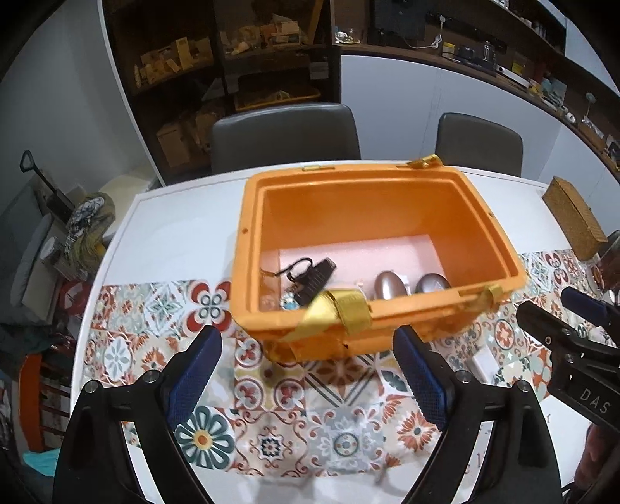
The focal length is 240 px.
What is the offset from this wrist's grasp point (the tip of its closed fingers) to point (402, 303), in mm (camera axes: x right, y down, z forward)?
(73, -4, 40)

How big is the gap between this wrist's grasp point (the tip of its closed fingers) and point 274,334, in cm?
5.6

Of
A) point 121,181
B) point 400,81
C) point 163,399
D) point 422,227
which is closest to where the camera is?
point 163,399

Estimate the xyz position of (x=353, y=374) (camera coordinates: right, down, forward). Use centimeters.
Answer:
(5.8, 13.9, 27.4)

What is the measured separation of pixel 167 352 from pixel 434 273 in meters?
0.409

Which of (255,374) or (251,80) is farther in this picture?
(251,80)

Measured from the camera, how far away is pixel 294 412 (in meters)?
0.251

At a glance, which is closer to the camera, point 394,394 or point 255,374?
point 394,394

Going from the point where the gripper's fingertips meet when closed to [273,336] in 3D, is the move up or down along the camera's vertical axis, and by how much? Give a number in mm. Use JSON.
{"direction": "down", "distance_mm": 22}

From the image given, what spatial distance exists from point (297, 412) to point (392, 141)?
1006 millimetres

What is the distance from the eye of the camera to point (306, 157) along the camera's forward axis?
1.855 feet

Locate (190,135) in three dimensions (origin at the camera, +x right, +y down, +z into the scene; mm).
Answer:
(-559, -609, 919)

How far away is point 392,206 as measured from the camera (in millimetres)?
313

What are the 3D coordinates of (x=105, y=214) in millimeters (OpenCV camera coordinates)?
(-1006, -245, 854)

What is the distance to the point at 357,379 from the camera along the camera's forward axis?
27.0 cm

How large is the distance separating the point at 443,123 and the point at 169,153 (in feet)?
3.730

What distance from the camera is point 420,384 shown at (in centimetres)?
7.9

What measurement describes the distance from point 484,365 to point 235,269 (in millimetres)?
331

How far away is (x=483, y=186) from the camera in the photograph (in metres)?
0.474

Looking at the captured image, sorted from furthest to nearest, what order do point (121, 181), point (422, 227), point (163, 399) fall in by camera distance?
1. point (121, 181)
2. point (422, 227)
3. point (163, 399)

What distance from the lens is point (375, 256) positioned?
14.04 inches

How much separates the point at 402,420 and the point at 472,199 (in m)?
0.293

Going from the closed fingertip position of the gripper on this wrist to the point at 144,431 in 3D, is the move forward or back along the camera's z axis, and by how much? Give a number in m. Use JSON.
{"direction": "back", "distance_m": 0.086}

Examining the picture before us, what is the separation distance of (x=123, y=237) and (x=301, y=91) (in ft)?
3.026

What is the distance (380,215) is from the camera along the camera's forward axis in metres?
0.328

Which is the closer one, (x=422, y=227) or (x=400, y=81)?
(x=422, y=227)

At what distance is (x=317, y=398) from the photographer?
260 mm
